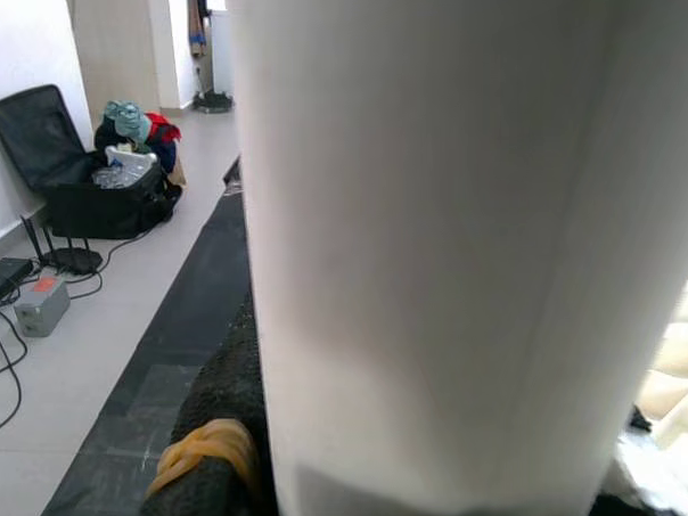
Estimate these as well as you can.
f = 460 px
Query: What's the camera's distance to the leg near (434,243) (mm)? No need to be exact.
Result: 39
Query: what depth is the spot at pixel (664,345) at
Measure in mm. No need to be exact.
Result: 337
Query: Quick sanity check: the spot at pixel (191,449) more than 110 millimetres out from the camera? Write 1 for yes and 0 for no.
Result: 0
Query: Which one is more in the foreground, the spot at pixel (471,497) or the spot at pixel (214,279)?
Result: spot at pixel (471,497)
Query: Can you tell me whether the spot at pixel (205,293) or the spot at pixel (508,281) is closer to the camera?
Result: spot at pixel (508,281)
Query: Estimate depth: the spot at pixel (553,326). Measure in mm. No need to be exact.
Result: 40
